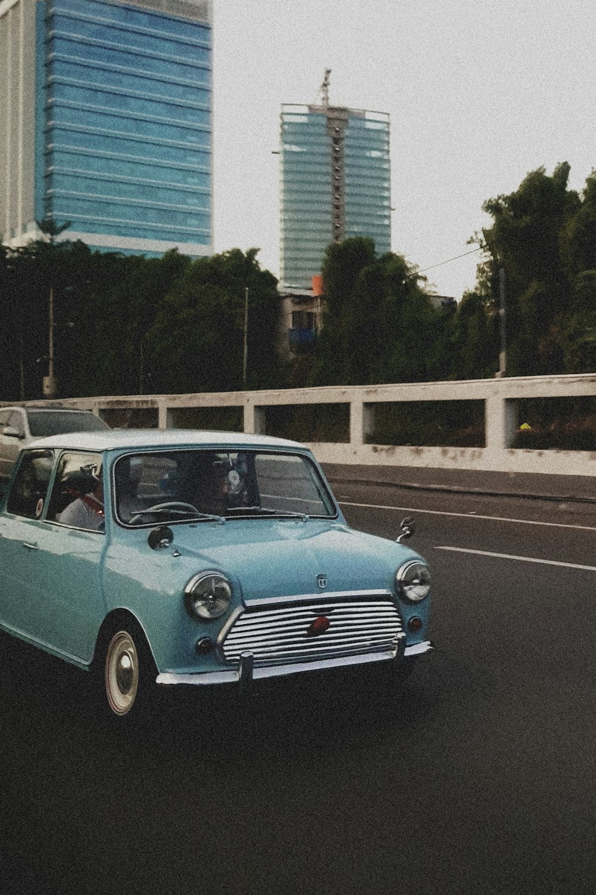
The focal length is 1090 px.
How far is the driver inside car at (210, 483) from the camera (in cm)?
573.4
